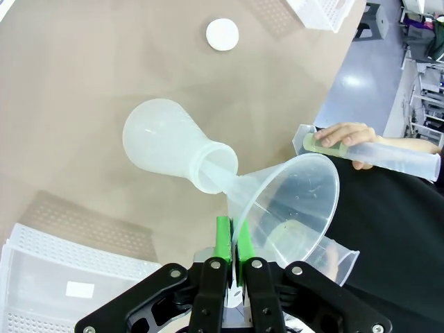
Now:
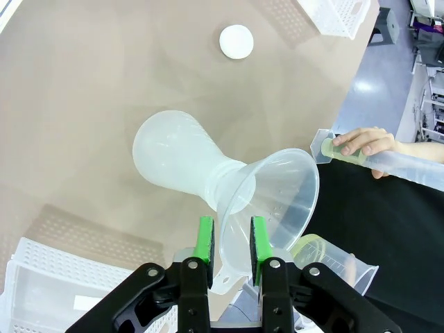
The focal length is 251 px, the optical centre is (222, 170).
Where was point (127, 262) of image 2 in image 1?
[117, 247]
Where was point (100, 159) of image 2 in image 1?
[92, 146]
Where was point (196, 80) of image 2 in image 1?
[183, 71]
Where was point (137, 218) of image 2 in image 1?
[127, 203]
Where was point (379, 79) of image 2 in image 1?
[367, 74]
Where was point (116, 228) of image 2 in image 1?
[106, 213]
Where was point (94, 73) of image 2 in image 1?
[87, 65]
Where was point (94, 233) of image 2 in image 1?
[85, 218]
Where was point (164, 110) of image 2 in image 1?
[153, 100]
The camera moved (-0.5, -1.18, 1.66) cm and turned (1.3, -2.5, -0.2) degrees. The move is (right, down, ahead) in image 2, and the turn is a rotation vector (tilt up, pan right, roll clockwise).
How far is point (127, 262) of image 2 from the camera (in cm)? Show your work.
In image 1: (117, 247)
Lens distortion: too large to triangulate
Depth by eye ≈ 36.1 cm
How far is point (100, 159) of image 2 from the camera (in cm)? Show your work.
In image 1: (92, 146)
Lens distortion: too large to triangulate
Depth by eye ≈ 29.9 cm
